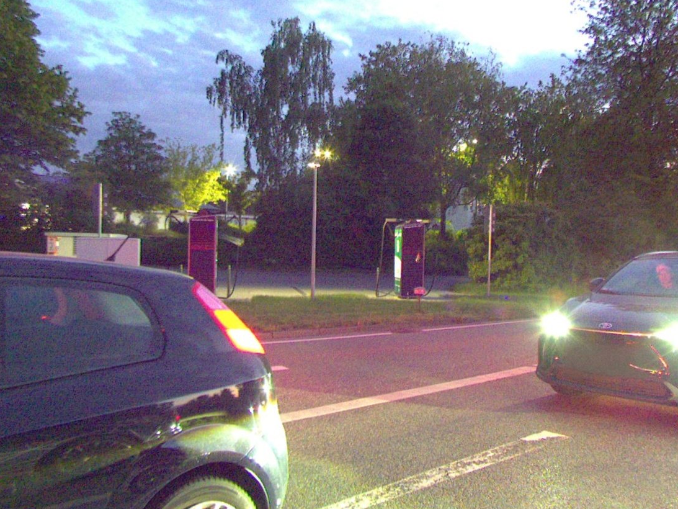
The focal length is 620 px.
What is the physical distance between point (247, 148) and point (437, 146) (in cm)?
1350

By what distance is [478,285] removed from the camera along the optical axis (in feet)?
77.0

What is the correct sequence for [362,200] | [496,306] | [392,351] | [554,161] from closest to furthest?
[392,351] → [496,306] → [362,200] → [554,161]

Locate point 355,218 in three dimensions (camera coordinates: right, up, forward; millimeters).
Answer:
(960, 2055, 36036)

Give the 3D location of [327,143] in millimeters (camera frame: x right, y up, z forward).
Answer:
(-647, 5747, 33293)

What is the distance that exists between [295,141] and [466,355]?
30.2 metres

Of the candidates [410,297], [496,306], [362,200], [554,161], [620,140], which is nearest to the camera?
[496,306]

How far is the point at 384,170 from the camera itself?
40.3 metres

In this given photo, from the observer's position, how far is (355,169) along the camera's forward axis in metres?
36.1

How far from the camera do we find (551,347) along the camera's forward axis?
21.2ft

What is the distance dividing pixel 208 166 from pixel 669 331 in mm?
67347

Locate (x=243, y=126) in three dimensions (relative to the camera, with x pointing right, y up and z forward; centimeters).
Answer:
(-542, 702, 3496)

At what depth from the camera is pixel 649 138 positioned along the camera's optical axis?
3253 cm

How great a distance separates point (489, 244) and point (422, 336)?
1448cm

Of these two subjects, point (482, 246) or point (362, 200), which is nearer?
point (482, 246)

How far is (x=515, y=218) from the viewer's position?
23771 millimetres

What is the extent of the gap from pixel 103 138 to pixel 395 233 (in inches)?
1324

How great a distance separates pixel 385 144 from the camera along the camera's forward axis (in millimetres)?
37188

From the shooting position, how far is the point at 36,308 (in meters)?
2.27

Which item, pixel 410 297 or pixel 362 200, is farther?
pixel 362 200

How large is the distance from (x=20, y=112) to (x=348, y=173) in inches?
774

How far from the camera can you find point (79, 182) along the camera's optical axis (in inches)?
1388

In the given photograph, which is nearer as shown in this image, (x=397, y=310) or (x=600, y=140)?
(x=397, y=310)
